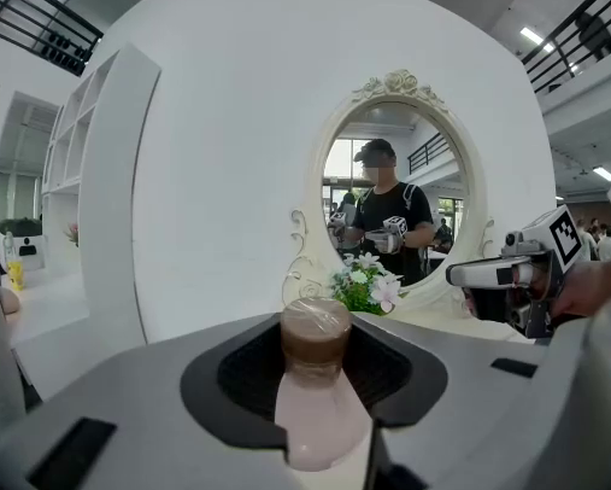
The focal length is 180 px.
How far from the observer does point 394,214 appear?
49.4 cm

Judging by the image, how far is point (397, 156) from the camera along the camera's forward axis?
0.465 metres

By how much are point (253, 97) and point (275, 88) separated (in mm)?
79

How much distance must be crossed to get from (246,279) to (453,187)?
70.9cm

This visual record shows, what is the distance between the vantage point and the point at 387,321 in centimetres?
9.4

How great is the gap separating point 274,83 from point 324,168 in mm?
355

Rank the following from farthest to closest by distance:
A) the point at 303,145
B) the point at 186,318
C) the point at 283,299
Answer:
the point at 186,318 > the point at 283,299 > the point at 303,145

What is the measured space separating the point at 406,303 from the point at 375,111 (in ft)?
1.929

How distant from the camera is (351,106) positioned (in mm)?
421

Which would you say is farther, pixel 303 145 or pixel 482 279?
pixel 303 145

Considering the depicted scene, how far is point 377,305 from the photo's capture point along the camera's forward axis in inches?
15.21

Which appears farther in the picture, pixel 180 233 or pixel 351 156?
pixel 180 233

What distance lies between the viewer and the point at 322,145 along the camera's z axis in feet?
1.478

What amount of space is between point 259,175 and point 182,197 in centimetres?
32.5

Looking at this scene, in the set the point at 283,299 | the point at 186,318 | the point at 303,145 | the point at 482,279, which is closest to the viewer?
the point at 482,279

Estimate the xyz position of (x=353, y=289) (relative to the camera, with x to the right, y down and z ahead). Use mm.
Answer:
(110, 104, 411)

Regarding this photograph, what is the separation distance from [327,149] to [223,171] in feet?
1.111

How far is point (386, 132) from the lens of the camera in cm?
45.6

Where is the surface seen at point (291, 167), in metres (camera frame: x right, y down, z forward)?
(-0.043, -0.219, 0.483)

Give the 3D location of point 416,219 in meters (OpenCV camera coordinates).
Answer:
(0.331, -0.072, 0.483)

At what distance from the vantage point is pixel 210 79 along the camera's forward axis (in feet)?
1.662

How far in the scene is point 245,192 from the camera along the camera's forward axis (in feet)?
1.724

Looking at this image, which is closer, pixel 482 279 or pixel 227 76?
pixel 482 279
